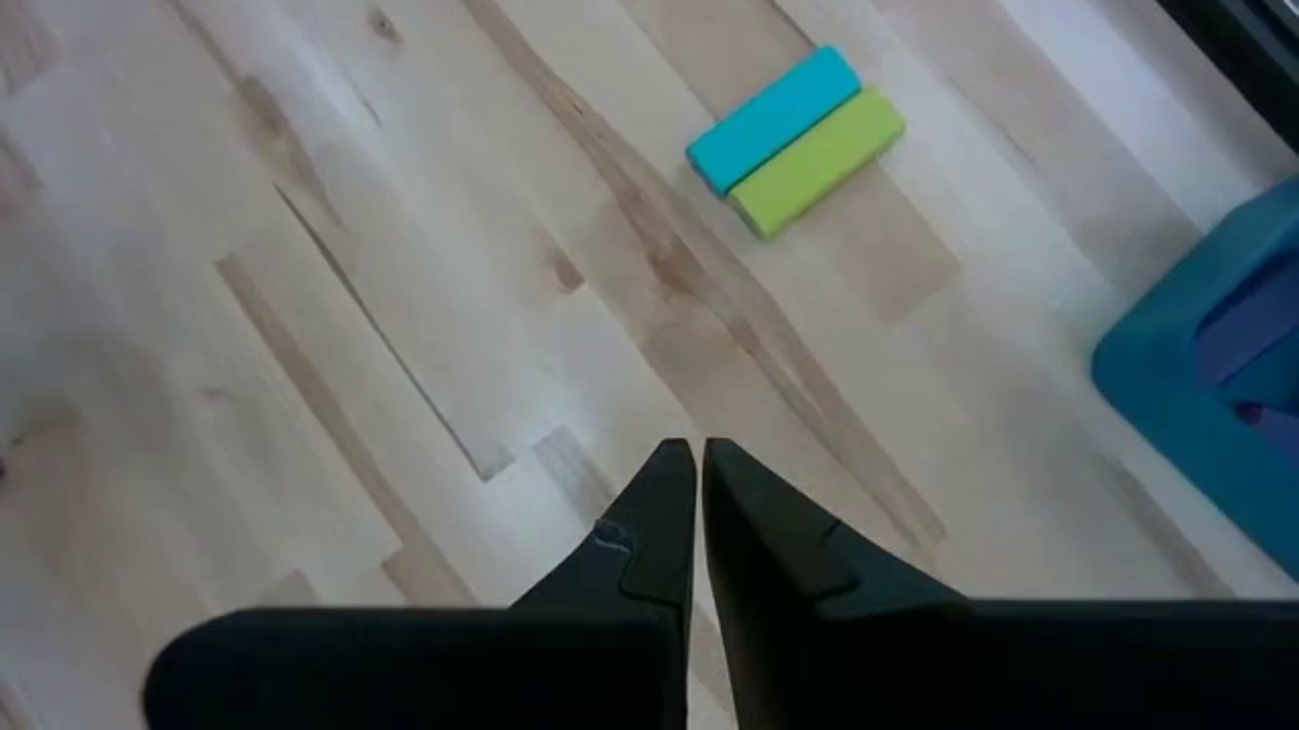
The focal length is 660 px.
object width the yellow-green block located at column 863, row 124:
2.5 centimeters
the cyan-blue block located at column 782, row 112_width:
2.4 centimeters
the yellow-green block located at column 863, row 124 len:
7.7 centimeters
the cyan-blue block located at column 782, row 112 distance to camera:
27.6 centimeters
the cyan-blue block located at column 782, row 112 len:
7.7 centimeters
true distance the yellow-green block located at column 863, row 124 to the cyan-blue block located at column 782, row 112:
3.4 centimeters
